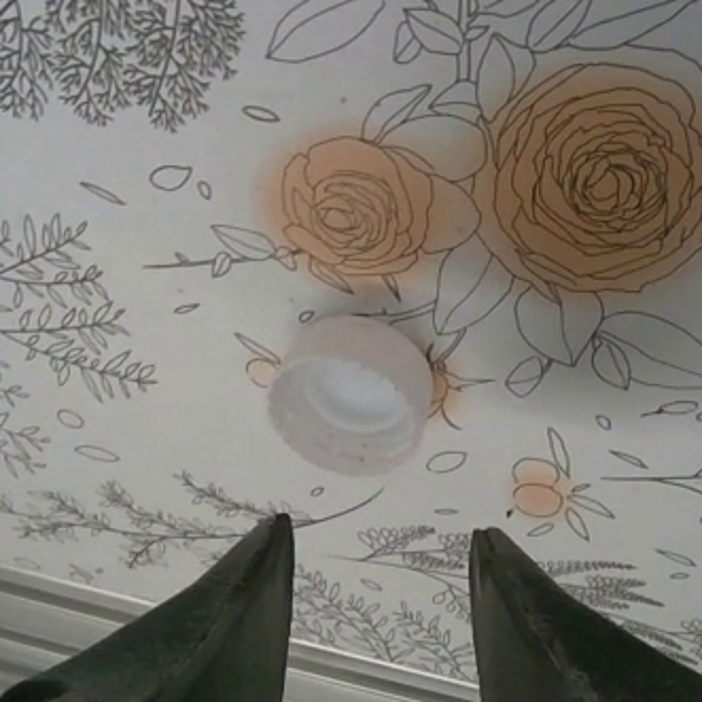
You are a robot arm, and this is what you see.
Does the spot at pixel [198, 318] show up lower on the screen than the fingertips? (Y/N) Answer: N.
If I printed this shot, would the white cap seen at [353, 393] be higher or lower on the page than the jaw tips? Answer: The white cap seen at [353, 393] is higher in the shot.
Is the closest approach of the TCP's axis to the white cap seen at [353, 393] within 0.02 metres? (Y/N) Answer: Y.
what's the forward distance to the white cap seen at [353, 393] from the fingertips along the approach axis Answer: 0.034 metres more.
